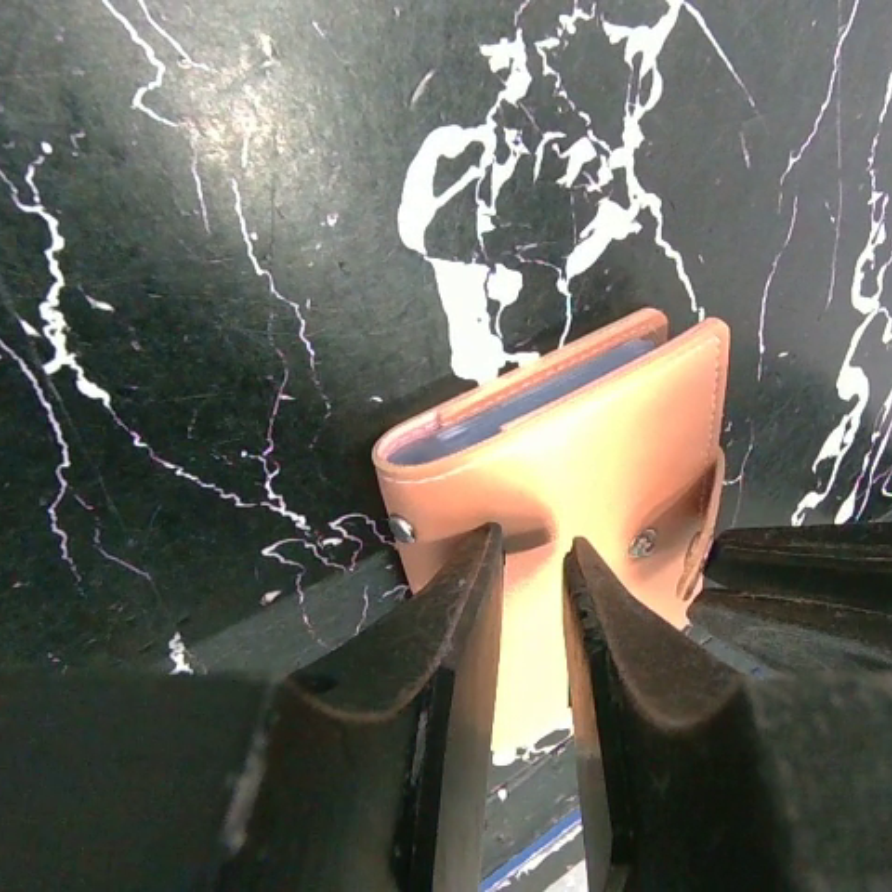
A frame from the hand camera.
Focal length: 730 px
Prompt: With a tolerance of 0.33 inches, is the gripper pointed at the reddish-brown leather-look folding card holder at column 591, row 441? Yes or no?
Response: no

